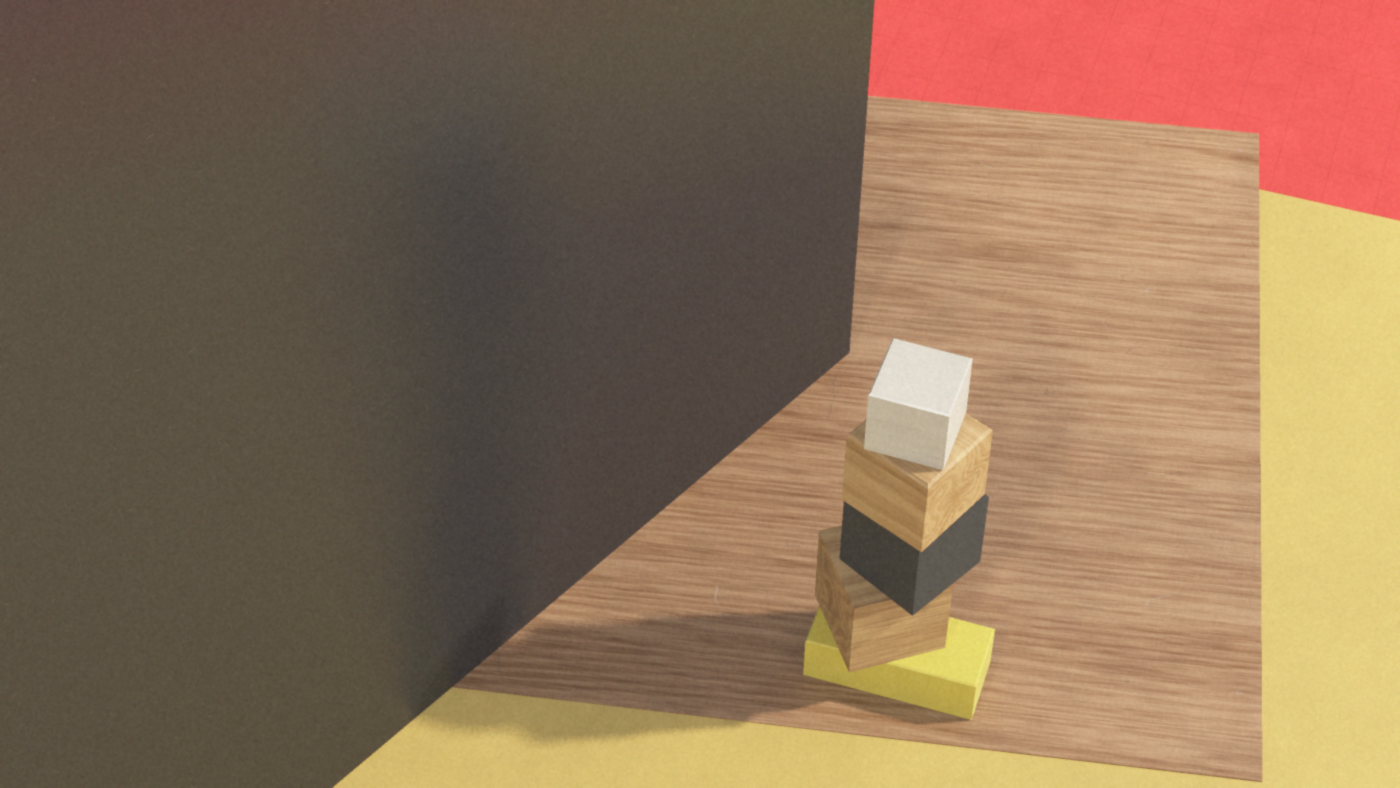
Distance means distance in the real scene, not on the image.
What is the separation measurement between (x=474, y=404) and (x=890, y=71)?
1528 mm

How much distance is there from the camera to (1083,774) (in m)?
0.888

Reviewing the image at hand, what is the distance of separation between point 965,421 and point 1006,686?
12.1 centimetres

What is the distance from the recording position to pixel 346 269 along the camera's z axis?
74.0cm

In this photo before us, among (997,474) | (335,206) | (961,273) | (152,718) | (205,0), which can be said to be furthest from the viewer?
(961,273)

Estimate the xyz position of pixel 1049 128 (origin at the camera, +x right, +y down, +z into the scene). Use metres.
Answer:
(0.143, -0.109, 1.104)

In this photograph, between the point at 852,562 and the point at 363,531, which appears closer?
the point at 363,531

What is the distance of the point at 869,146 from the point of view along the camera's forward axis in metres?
1.095

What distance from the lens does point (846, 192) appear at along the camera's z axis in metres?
0.947

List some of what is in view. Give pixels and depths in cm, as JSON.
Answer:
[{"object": "cube", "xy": [917, 403], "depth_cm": 80.5}]

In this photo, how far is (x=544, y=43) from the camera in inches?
29.83

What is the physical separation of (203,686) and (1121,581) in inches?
13.02

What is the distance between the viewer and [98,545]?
0.717 meters

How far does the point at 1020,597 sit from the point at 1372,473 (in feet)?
0.476

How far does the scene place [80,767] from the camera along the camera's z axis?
2.505 ft

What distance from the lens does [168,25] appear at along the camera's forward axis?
63.5 cm

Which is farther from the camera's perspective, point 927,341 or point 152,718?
point 927,341

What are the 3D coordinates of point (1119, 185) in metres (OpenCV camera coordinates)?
(0.168, -0.084, 1.081)
